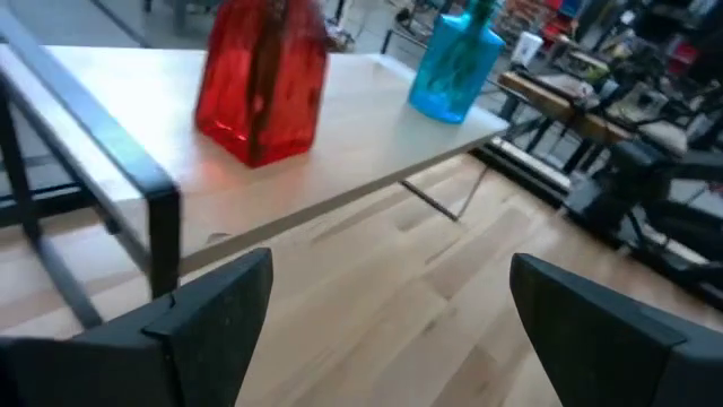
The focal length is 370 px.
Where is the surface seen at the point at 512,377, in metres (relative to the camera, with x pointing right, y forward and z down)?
(0.134, 0.329, 0.154)

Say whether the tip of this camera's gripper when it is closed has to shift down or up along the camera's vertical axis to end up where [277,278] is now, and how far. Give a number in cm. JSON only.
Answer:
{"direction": "down", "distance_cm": 4.7}

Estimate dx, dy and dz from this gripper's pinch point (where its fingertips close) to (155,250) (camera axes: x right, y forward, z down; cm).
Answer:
(-8.0, 1.3, -0.4)

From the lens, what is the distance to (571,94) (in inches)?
61.54

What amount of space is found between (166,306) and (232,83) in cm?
14.4

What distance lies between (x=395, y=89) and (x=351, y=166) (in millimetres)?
187

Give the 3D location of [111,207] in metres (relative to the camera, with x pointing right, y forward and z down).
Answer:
(-0.101, 0.144, 0.000)

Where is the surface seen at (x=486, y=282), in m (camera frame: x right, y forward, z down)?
(0.142, 0.423, 0.088)

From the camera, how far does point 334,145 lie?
0.246 m

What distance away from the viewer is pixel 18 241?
0.932ft

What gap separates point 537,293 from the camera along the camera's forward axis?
3.72 inches

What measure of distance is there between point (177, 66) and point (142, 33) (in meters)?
3.315

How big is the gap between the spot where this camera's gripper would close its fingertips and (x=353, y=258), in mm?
279

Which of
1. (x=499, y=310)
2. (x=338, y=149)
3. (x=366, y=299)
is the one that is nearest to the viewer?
(x=338, y=149)

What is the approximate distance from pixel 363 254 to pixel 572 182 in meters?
0.561

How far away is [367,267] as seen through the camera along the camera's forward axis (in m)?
0.381

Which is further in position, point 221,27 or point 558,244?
point 558,244

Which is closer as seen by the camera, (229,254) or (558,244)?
(229,254)

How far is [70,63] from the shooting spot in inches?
8.55

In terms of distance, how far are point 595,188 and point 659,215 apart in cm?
10.0

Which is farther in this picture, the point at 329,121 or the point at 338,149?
the point at 329,121

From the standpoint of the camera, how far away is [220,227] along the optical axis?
15.4cm

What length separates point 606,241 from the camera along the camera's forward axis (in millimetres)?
603

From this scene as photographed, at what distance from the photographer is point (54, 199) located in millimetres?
308

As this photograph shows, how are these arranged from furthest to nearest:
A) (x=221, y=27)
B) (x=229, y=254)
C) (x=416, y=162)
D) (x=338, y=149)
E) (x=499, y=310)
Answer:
(x=499, y=310) > (x=416, y=162) > (x=338, y=149) > (x=221, y=27) > (x=229, y=254)

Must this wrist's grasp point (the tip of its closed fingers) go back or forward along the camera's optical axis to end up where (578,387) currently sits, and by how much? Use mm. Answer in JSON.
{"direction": "back", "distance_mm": 30}

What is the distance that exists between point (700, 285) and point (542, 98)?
120.0cm
